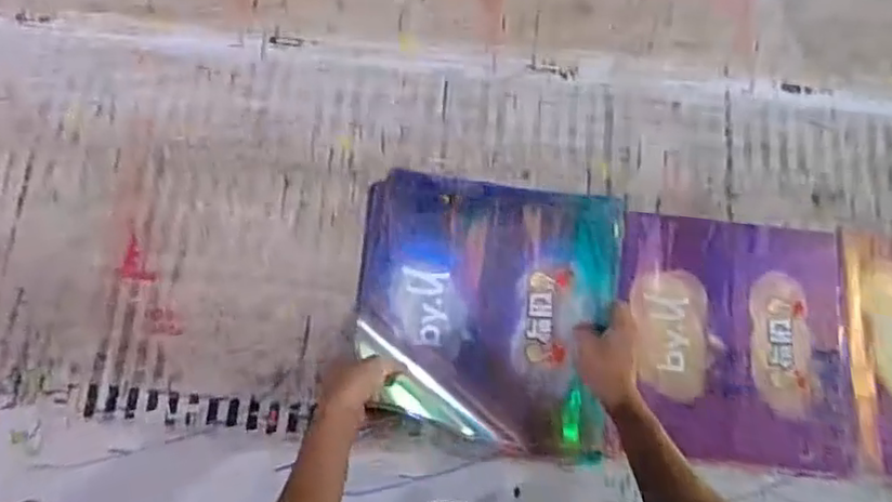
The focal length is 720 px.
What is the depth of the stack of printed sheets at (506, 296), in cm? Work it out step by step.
Endpoints: (489, 182), (489, 442)
Actual span ≈ 32.5 cm
Apparent span = 442 - 182 = 260 px
Depth = focal length * actual span / apparent span = 720 * 32.5 / 260 = 90.0 cm
